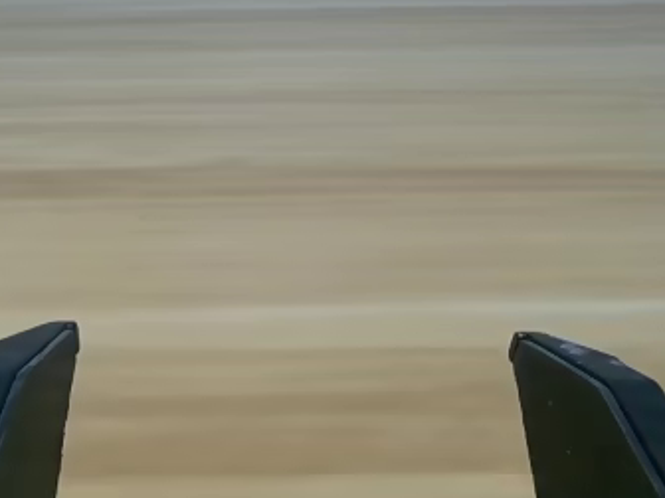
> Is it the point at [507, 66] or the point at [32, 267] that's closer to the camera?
The point at [32, 267].
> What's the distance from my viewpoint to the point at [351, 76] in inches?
22.2 in.
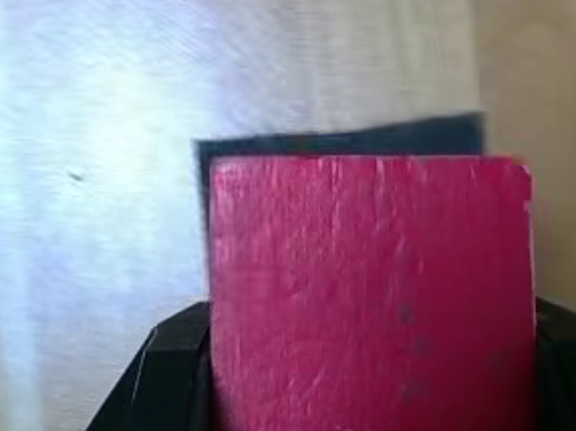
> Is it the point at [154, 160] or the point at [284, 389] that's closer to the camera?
The point at [284, 389].
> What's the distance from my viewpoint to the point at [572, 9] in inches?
5.7 in.
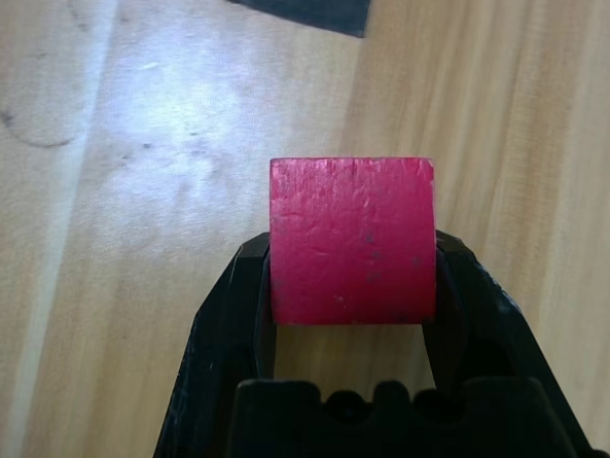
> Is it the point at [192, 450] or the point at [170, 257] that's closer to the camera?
The point at [192, 450].
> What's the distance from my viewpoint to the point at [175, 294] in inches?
5.1 in.
